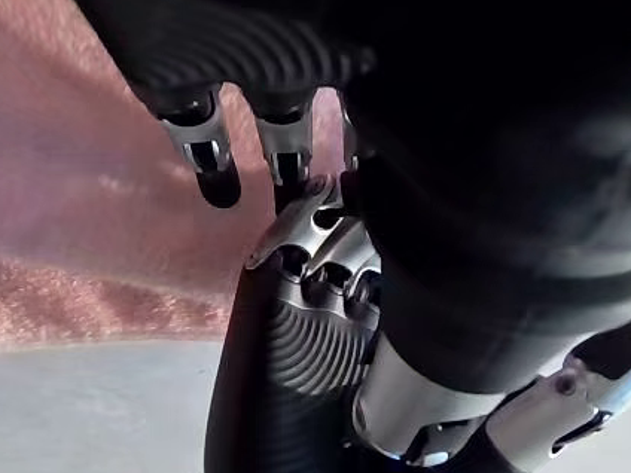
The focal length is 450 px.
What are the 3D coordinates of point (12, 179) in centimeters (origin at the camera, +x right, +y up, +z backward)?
(-12.3, 2.2, -19.9)

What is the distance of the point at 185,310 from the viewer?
0.811 ft

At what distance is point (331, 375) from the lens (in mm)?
134

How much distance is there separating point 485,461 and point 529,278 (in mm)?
68

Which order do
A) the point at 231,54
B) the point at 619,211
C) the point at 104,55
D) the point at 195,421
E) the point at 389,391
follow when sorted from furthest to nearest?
the point at 195,421 > the point at 104,55 > the point at 389,391 > the point at 231,54 > the point at 619,211

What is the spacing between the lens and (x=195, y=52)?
0.088 m

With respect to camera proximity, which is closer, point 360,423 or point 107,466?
point 360,423

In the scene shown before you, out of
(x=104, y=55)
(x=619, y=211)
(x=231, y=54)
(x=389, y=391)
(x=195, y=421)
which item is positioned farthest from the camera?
(x=195, y=421)

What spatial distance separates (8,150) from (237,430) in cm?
14.8

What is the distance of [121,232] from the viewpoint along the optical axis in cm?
21.9

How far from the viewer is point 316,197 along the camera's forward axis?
16.6cm

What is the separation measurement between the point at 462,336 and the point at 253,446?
0.070 metres

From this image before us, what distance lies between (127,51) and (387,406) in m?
0.096

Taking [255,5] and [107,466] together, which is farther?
[107,466]

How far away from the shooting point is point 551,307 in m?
0.072

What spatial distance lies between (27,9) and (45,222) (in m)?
0.086

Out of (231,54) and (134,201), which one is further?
(134,201)

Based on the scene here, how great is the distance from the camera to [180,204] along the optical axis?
0.214 m

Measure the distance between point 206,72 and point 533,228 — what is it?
0.218 feet

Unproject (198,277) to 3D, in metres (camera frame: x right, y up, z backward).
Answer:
(-0.060, -0.022, -0.236)

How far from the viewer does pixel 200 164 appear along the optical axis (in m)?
0.165

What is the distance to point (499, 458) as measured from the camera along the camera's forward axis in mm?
111

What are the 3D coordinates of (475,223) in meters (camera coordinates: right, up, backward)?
(0.024, 0.002, -0.067)
